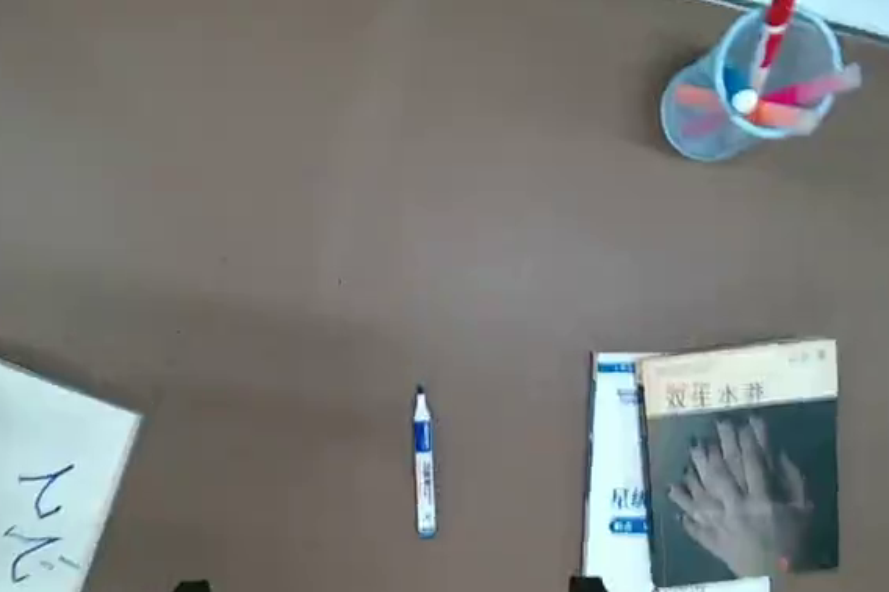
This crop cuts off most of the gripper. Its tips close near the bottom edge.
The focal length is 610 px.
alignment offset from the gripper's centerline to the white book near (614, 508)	Right: 0.173 meters, then down: 0.115 meters
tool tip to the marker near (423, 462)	0.382 meters
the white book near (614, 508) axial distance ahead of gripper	0.378 meters
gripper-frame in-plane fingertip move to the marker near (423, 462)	Right: 0.002 meters, then down: 0.072 meters
